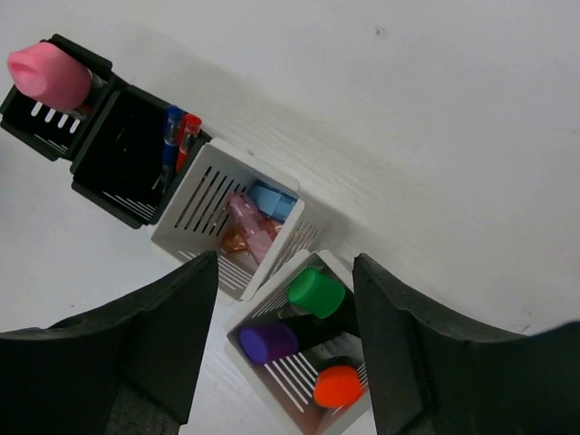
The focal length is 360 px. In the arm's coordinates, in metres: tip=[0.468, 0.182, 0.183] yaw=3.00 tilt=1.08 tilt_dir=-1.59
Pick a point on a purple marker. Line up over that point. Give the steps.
Purple marker: pixel (270, 342)
Spot straight below the gripper: (316, 268)
Error right in the image ≈ -0.025 m
Error up in the image ≈ -0.043 m
Image right, in the arm's axes = (cos(yaw), sin(yaw)) = (cos(3.00), sin(3.00)) = (-0.990, 0.141)
Image up, in the arm's axes = (-sin(yaw), cos(yaw)) = (-0.141, -0.990)
Move = error right · image right + error up · image up = -0.025 · (-0.990, 0.141) + (-0.043) · (-0.141, -0.990) = (0.031, 0.039) m
New position = tip + move = (0.468, 0.182) + (0.031, 0.039) = (0.499, 0.221) m
Length of the move = √(0.031² + 0.039²) = 0.050 m
Lined up before moving (within 0.02 m)? 0.050 ≥ 0.02, so no
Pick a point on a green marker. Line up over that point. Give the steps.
Green marker: pixel (315, 291)
Spot straight below the gripper: (316, 268)
Error right in the image ≈ -0.001 m
Error up in the image ≈ -0.014 m
Image right, in the arm's axes = (cos(yaw), sin(yaw)) = (cos(3.00), sin(3.00)) = (-0.990, 0.141)
Image up, in the arm's axes = (-sin(yaw), cos(yaw)) = (-0.141, -0.990)
Move = error right · image right + error up · image up = -0.001 · (-0.990, 0.141) + (-0.014) · (-0.141, -0.990) = (0.003, 0.014) m
New position = tip + move = (0.468, 0.182) + (0.003, 0.014) = (0.471, 0.196) m
Length of the move = √(0.003² + 0.014²) = 0.014 m
Lined up before moving (within 0.02 m)? 0.014 < 0.02, so yes
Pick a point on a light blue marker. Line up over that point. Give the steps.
Light blue marker: pixel (271, 199)
Spot straight below the gripper: (316, 268)
Error right in the image ≈ -0.046 m
Error up in the image ≈ 0.058 m
Image right, in the arm's axes = (cos(yaw), sin(yaw)) = (cos(3.00), sin(3.00)) = (-0.990, 0.141)
Image up, in the arm's axes = (-sin(yaw), cos(yaw)) = (-0.141, -0.990)
Move = error right · image right + error up · image up = -0.046 · (-0.990, 0.141) + 0.058 · (-0.141, -0.990) = (0.037, -0.064) m
New position = tip + move = (0.468, 0.182) + (0.037, -0.064) = (0.505, 0.118) m
Length of the move = √(0.037² + (-0.064)²) = 0.074 m
Lined up before moving (within 0.02 m)? 0.074 ≥ 0.02, so no
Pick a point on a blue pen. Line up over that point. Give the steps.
Blue pen: pixel (171, 128)
Spot straight below the gripper: (316, 268)
Error right in the image ≈ -0.092 m
Error up in the image ≈ 0.092 m
Image right, in the arm's axes = (cos(yaw), sin(yaw)) = (cos(3.00), sin(3.00)) = (-0.990, 0.141)
Image up, in the arm's axes = (-sin(yaw), cos(yaw)) = (-0.141, -0.990)
Move = error right · image right + error up · image up = -0.092 · (-0.990, 0.141) + 0.092 · (-0.141, -0.990) = (0.078, -0.104) m
New position = tip + move = (0.468, 0.182) + (0.078, -0.104) = (0.546, 0.078) m
Length of the move = √(0.078² + (-0.104)²) = 0.130 m
Lined up before moving (within 0.02 m)? 0.130 ≥ 0.02, so no
